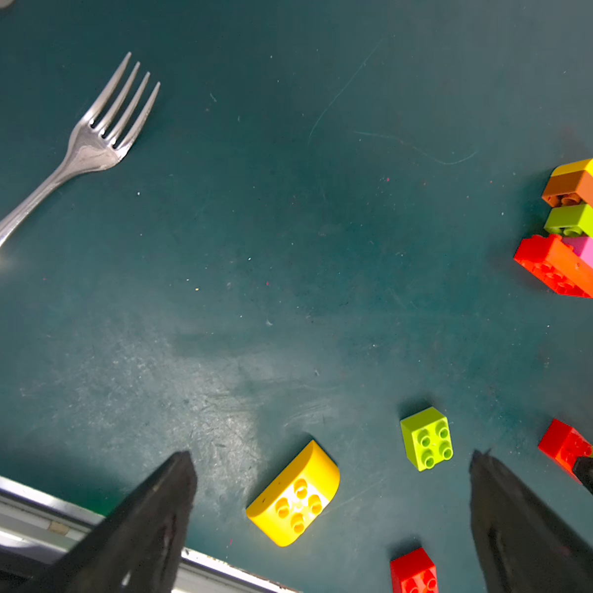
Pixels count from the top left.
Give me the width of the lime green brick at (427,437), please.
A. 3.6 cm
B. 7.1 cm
A.
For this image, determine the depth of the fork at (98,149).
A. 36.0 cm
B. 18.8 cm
B.
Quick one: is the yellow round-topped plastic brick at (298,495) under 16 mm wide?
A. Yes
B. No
B.
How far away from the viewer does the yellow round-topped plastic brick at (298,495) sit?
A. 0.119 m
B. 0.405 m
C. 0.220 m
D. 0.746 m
C.
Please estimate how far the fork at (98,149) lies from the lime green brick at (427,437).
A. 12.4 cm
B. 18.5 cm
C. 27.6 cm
C.
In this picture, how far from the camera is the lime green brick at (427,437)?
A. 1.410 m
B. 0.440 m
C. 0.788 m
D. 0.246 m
D.
